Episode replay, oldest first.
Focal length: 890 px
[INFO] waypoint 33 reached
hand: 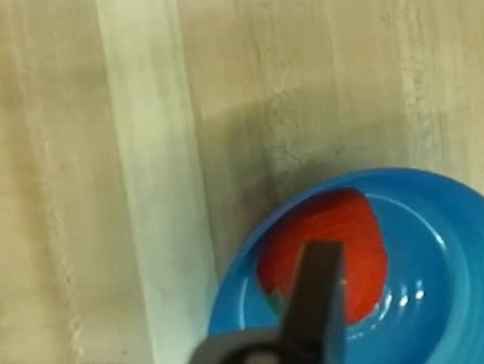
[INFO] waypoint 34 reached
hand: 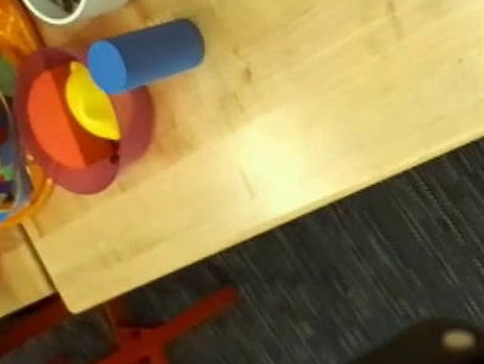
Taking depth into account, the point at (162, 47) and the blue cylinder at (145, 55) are 1.6 cm apart.
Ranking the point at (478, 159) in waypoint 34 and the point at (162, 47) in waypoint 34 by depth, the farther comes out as the point at (478, 159) in waypoint 34.
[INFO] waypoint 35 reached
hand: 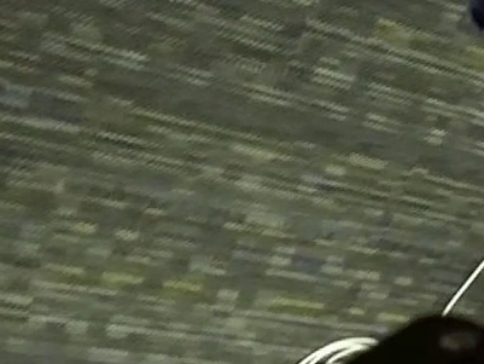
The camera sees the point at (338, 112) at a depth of 170.0 cm.
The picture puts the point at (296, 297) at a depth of 192.4 cm.
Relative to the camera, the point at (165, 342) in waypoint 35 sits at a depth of 192.9 cm.
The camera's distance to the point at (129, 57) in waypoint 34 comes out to 63.5 cm.
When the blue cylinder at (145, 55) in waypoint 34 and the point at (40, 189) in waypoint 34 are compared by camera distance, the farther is the point at (40, 189) in waypoint 34.
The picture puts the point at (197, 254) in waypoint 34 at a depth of 77.3 cm.
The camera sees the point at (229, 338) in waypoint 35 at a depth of 195.5 cm.
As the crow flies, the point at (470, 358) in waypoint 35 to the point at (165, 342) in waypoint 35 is 185.3 cm.
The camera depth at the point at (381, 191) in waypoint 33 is 32.8 cm.
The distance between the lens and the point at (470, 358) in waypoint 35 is 11.1 cm.
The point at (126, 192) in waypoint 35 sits 172.8 cm from the camera.
